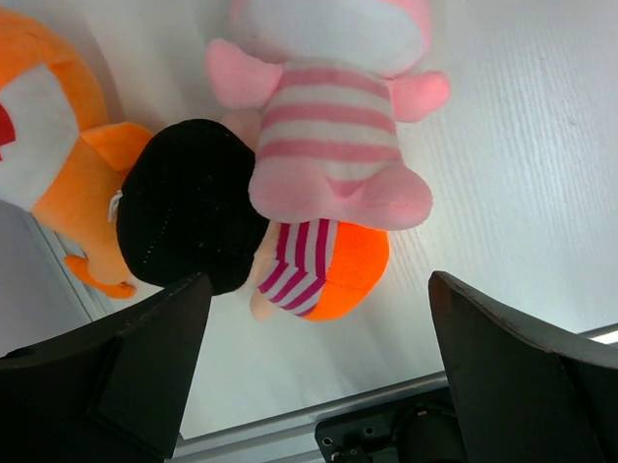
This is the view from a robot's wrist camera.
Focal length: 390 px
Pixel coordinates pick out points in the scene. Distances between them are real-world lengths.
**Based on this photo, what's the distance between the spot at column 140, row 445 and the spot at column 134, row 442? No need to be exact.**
Straight-line distance, the spot at column 140, row 445 to the spot at column 134, row 442: 4 mm.

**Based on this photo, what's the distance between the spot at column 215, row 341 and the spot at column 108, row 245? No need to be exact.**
Straight-line distance, the spot at column 215, row 341 to the spot at column 108, row 245: 124 mm.

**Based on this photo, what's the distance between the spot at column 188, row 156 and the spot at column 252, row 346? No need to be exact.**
Straight-line distance, the spot at column 188, row 156 to the spot at column 252, row 346: 187 mm.

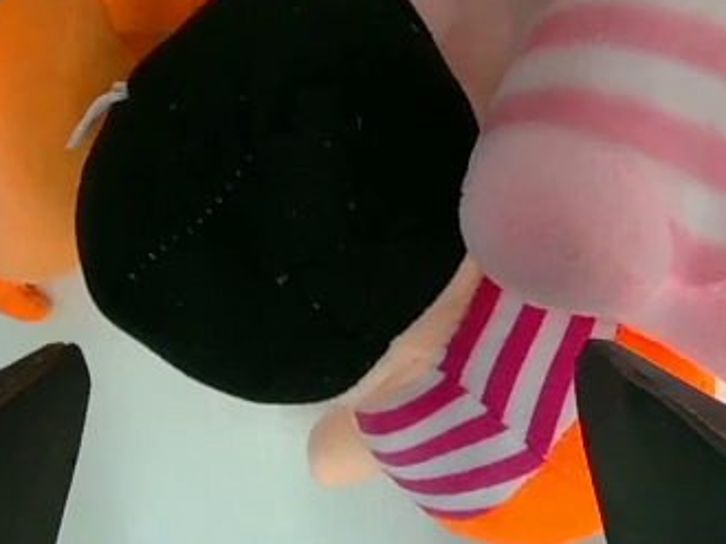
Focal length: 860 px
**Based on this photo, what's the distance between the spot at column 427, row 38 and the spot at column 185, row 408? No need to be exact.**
Straight-line distance, the spot at column 427, row 38 to the spot at column 185, row 408: 163 mm.

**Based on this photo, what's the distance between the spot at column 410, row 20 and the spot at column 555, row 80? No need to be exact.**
Straight-line distance, the spot at column 410, row 20 to the spot at column 555, row 80: 54 mm.

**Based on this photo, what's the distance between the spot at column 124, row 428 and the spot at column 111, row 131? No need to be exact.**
Straight-line distance, the spot at column 124, row 428 to the spot at column 111, row 131: 150 mm.

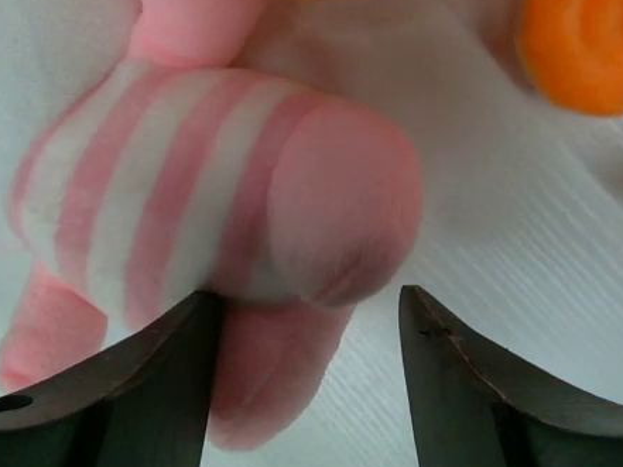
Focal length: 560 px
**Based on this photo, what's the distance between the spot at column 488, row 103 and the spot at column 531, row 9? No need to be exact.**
Straight-line distance, the spot at column 488, row 103 to the spot at column 531, row 9: 36 mm.

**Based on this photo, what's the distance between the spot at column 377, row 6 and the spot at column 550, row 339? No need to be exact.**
Straight-line distance, the spot at column 377, row 6 to the spot at column 550, row 339: 108 mm.

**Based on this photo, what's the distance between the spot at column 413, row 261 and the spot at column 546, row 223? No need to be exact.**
Straight-line distance, the spot at column 413, row 261 to the spot at column 546, row 223: 40 mm.

